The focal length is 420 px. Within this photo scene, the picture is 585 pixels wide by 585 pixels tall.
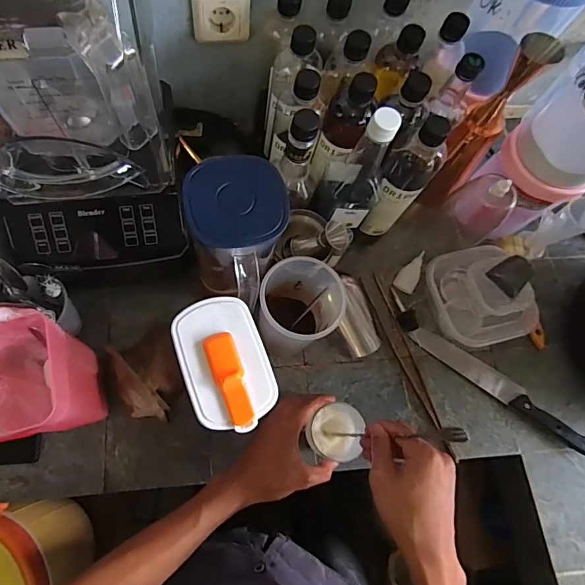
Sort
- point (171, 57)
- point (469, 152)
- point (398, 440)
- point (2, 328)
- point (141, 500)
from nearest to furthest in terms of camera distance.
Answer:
point (2, 328), point (398, 440), point (171, 57), point (469, 152), point (141, 500)

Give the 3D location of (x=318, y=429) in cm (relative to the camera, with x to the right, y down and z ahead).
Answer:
(3.2, 18.9, 61.3)

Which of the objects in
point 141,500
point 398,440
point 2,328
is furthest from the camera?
point 141,500

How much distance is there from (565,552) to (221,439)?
1.600ft

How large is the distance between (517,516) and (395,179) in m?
0.546

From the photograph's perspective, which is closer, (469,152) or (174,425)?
(174,425)

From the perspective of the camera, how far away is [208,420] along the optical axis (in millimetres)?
390

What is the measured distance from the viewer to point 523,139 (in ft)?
2.052

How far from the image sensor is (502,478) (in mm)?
755

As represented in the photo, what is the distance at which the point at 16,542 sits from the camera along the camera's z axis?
0.661 m

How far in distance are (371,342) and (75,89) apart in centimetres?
54.5

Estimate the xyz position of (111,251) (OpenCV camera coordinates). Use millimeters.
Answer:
(-293, -67, 643)

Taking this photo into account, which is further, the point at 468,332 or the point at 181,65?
the point at 468,332

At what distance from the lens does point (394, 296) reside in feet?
2.337

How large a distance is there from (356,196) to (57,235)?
40.9 cm

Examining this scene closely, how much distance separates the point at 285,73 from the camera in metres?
0.545

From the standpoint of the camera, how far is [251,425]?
1.285 feet

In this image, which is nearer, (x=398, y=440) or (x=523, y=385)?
(x=398, y=440)

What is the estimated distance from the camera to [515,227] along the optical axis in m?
0.731

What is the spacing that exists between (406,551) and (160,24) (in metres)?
0.696

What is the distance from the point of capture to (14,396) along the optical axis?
45.0cm

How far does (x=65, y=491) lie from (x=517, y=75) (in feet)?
2.622

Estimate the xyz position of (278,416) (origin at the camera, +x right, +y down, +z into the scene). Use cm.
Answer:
(-2.2, 16.1, 56.9)
